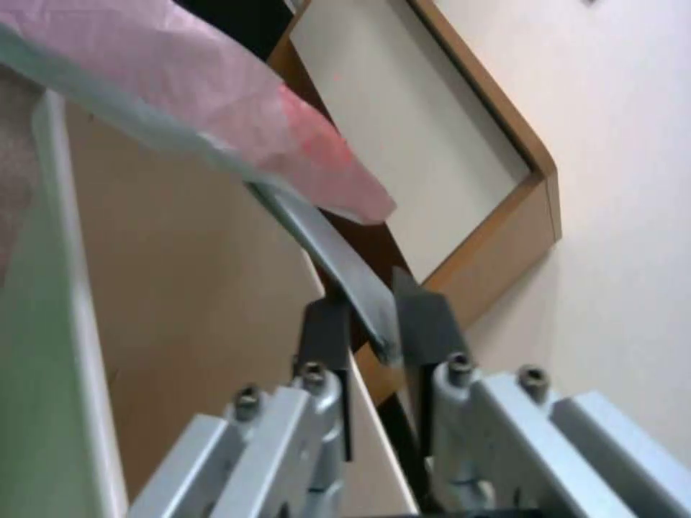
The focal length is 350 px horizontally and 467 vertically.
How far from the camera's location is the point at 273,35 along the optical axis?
0.597 m

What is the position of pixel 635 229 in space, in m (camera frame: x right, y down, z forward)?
(0.463, -0.038, 0.556)

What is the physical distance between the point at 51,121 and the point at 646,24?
0.793 metres

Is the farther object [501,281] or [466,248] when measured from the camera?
[501,281]

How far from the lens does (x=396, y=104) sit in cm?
43.5

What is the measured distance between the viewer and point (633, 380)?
1.772 feet

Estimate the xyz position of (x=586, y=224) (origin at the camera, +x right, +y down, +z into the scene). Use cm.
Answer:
(41.0, -4.7, 59.2)

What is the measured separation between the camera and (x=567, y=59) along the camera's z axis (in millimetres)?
630

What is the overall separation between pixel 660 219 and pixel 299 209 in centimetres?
65.4

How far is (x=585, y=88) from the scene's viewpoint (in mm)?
612

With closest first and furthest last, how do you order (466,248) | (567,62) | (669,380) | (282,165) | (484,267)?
1. (282,165)
2. (466,248)
3. (484,267)
4. (669,380)
5. (567,62)

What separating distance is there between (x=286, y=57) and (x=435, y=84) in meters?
0.273

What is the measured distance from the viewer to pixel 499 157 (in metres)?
0.362

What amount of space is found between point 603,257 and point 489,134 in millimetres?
355

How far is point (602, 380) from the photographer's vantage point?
0.560 meters

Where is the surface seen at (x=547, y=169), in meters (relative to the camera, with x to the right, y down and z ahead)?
(0.193, -0.066, 0.335)

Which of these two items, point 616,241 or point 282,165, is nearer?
point 282,165

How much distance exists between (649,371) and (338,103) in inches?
21.94

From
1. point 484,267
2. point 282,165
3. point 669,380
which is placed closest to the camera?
point 282,165

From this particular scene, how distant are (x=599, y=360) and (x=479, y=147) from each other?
393 millimetres

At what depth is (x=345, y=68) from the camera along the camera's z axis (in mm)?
484

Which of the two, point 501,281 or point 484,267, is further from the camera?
point 501,281

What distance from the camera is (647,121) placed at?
56.2cm
